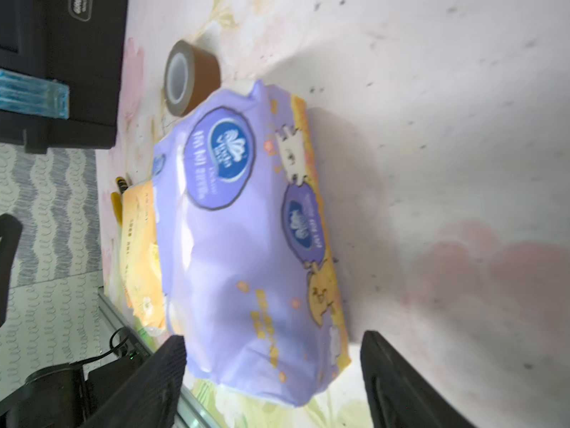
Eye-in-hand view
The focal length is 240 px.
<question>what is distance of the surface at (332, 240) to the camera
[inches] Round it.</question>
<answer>About 6 in.</answer>
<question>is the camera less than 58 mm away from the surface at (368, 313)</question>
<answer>No</answer>
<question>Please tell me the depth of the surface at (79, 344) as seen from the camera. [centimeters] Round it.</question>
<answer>Estimated at 54 cm.</answer>
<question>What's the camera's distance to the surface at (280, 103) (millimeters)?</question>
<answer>Its depth is about 112 mm.</answer>
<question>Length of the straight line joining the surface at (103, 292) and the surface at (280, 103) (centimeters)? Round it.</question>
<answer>I'd say 64 cm.</answer>
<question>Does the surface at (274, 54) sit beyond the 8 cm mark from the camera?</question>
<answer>Yes</answer>
